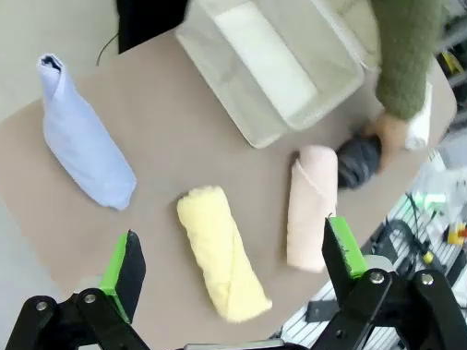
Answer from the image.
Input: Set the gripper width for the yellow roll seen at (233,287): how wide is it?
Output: Approximately 0.077m
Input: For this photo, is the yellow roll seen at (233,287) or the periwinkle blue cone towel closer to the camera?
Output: The periwinkle blue cone towel
